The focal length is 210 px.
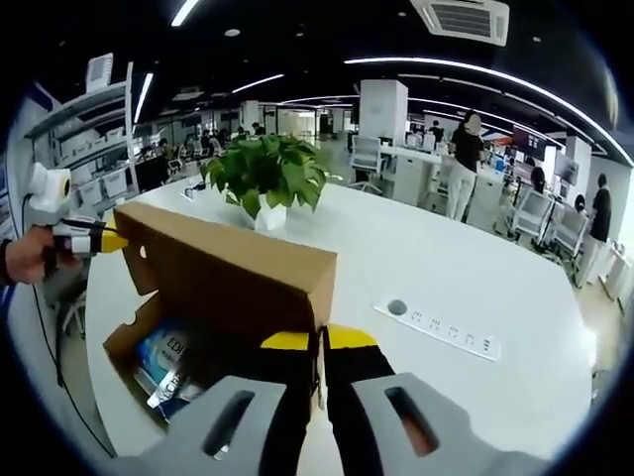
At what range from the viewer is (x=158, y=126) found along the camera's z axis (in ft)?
13.327

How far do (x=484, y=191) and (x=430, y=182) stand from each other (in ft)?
3.231

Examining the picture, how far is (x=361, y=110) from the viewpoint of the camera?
473.7cm

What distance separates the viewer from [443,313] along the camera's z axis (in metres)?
0.348

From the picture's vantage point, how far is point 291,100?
5.426 metres

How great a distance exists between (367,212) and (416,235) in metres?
0.217

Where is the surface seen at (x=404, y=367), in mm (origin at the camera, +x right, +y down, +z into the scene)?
(138, 211, 262)

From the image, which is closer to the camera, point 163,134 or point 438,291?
point 438,291

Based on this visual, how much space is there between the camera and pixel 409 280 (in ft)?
1.455

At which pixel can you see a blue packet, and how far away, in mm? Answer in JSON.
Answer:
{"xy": [171, 356], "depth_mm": 216}

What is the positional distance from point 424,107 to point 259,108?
4964 millimetres

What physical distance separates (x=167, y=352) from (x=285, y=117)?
6543mm

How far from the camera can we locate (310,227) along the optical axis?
659 mm

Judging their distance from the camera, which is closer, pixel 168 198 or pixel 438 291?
pixel 438 291

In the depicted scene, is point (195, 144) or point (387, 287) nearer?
point (387, 287)

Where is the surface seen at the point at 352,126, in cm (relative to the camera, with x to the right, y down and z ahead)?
(95.0, -299.7, 520.3)

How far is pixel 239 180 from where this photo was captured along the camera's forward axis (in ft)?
1.658

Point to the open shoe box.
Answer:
[228,283]

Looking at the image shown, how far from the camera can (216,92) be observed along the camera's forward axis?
4.702m
